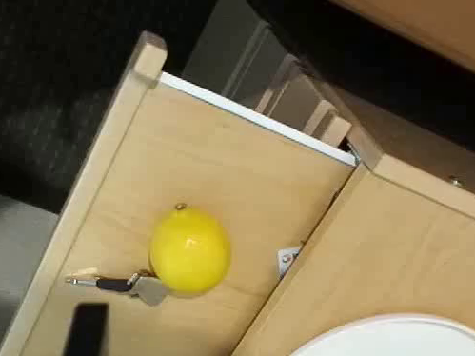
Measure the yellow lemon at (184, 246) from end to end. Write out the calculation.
True size ≈ 7.2 cm
Opposite edges: (160, 222), (219, 281)
Size in the image = √((219 - 160)² + (281 - 222)²) = 83 px
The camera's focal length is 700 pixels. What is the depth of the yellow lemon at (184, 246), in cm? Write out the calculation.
Distance from the camera = focal length × true size / size in the image = 700 × 7.2 / 83 = 60.7 cm
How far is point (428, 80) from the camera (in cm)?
119.9
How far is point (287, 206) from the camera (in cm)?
62.4
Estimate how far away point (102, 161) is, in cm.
58.7
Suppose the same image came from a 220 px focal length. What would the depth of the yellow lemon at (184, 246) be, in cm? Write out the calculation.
Distance from the camera = focal length × true size / size in the image = 220 × 7.2 / 83 = 19.1 cm
